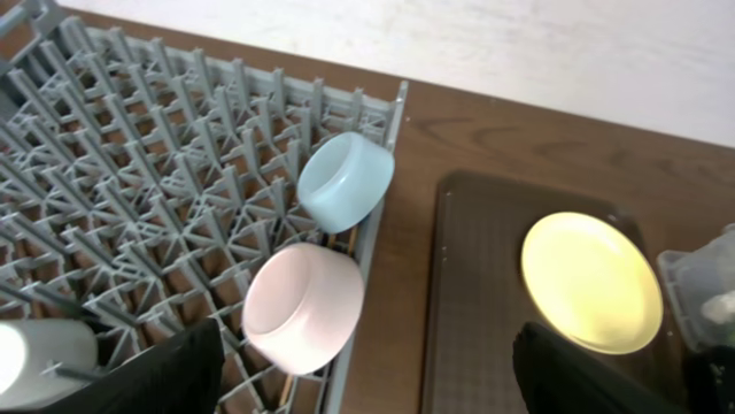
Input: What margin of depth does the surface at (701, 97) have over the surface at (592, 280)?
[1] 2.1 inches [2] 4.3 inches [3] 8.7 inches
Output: 2
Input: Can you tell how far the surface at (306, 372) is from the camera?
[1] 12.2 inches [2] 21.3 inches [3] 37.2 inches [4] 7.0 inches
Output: 1
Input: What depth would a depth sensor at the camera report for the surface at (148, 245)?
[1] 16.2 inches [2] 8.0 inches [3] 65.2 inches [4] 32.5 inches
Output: 1
